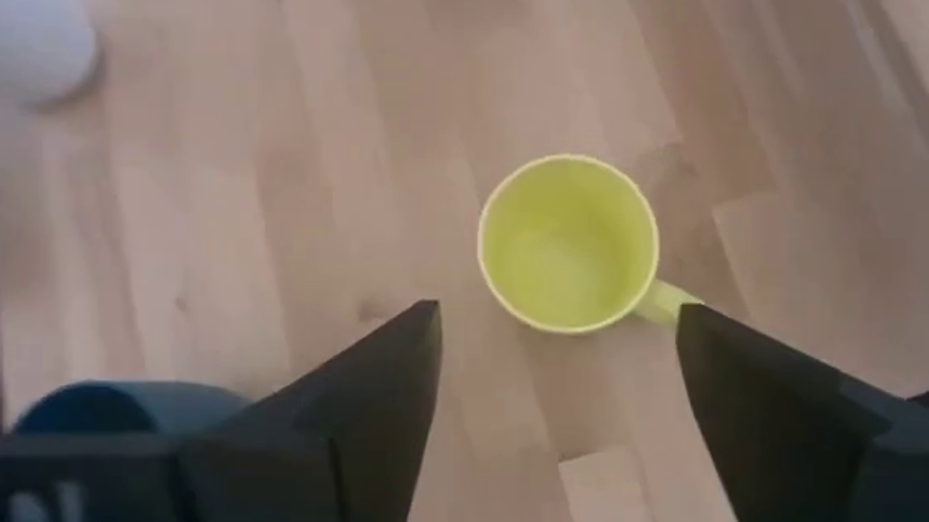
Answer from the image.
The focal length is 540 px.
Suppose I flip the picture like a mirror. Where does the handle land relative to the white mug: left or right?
Left.
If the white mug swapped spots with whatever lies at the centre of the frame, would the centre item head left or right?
Left.
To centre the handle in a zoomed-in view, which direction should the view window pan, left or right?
Right.
